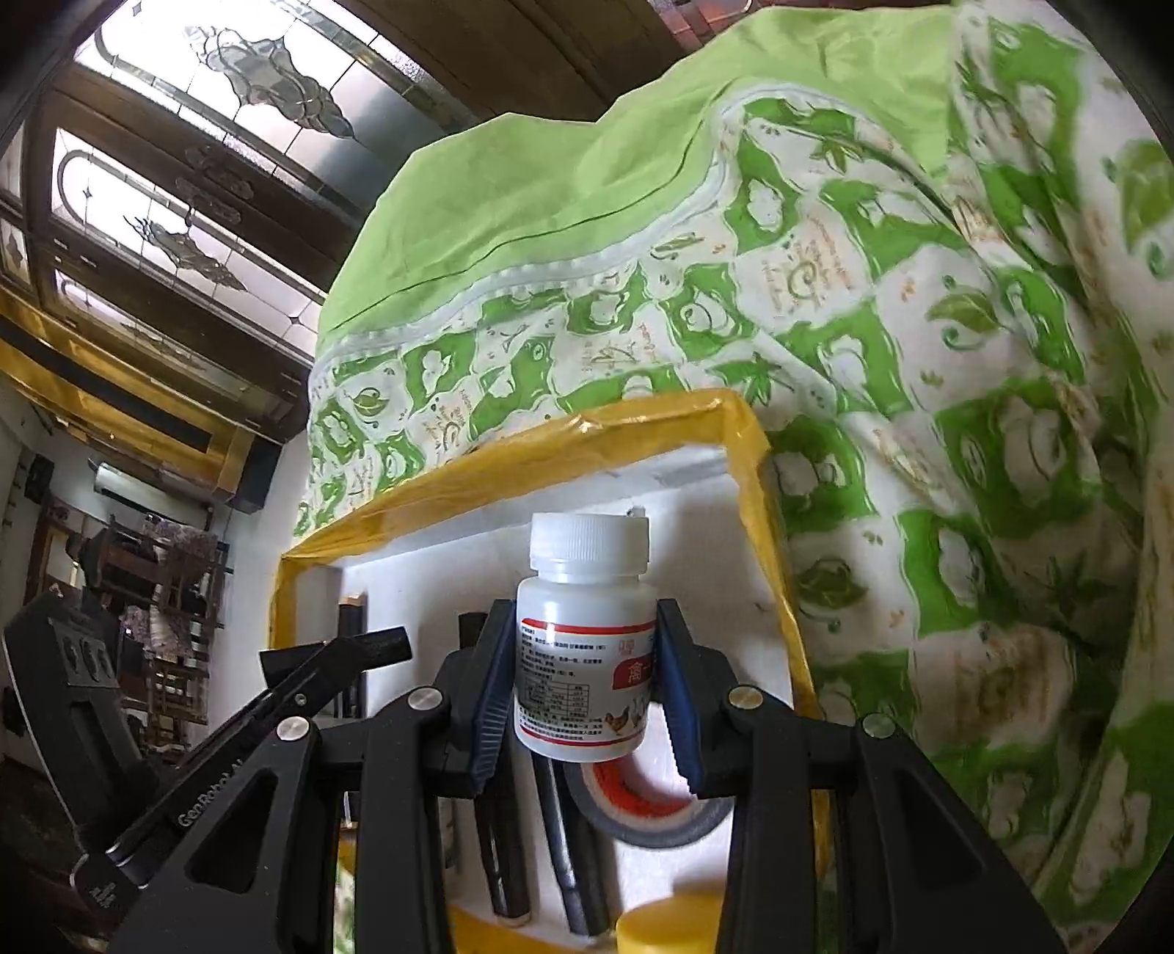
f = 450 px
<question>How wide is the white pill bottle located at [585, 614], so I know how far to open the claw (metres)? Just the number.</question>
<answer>0.032</answer>
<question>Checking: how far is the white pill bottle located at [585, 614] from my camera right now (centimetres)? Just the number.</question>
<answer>9.6</answer>
